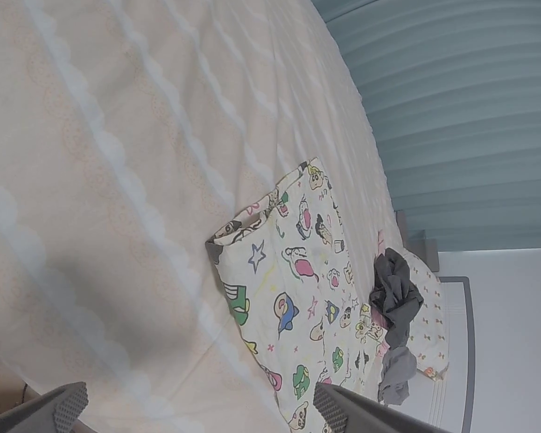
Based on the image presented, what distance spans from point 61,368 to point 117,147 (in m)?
0.15

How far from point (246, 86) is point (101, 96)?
19.4 cm

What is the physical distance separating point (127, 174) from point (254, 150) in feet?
0.52

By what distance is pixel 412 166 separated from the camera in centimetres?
155.9

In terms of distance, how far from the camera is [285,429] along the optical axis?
0.25 metres

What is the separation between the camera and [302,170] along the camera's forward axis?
0.38 meters

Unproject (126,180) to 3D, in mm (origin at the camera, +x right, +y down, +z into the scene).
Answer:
(-93, -28, 143)

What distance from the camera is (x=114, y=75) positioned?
5.84 inches

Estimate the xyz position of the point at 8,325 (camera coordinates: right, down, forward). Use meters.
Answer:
(-0.136, 0.052, 0.070)

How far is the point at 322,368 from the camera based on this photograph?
326mm

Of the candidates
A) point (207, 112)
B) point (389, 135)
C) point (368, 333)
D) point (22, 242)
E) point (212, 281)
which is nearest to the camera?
point (22, 242)

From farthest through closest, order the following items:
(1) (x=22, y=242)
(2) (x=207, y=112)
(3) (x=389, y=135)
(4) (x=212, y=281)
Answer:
(3) (x=389, y=135) > (2) (x=207, y=112) > (4) (x=212, y=281) > (1) (x=22, y=242)

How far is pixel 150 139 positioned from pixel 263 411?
0.29 meters

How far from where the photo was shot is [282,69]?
413 millimetres

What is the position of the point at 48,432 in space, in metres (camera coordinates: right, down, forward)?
(-0.067, 0.067, 0.034)

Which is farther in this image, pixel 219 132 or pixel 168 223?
pixel 219 132

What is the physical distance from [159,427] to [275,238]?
197 millimetres

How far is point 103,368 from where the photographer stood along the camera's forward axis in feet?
0.34

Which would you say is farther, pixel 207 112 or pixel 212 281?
pixel 207 112

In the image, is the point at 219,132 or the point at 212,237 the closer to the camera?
the point at 212,237

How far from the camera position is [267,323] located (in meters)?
0.21

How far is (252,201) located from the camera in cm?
25.4

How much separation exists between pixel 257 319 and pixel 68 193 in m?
0.18
